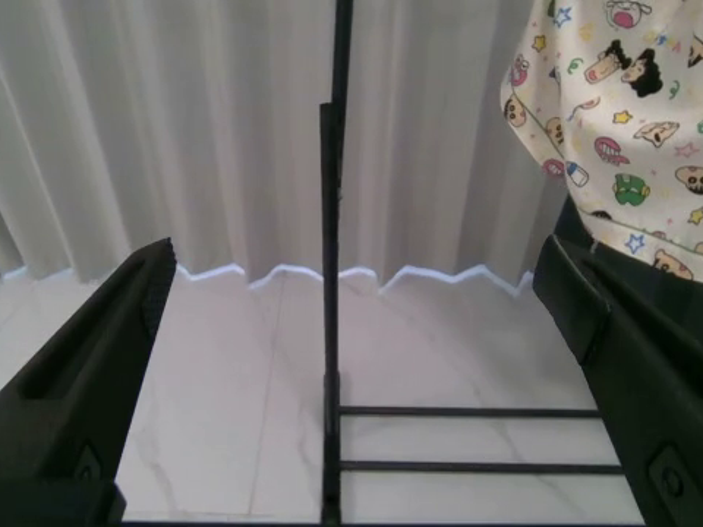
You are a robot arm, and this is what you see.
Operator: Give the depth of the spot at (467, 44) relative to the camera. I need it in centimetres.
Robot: around 119.8 cm
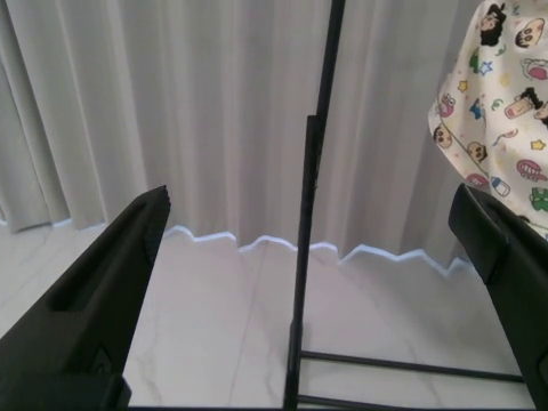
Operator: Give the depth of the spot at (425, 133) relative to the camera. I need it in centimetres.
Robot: around 126.6 cm
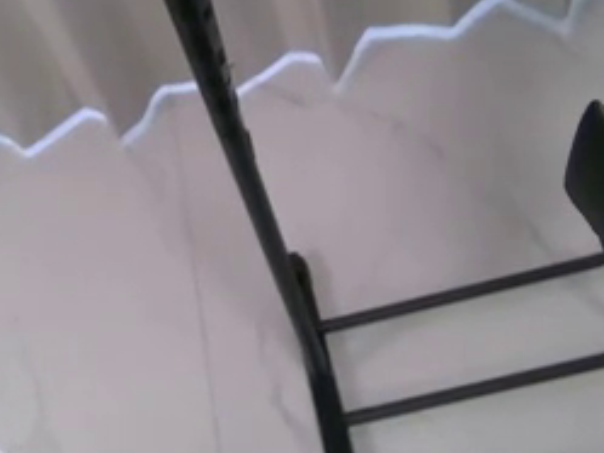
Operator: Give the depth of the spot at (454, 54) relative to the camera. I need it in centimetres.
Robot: around 146.2 cm
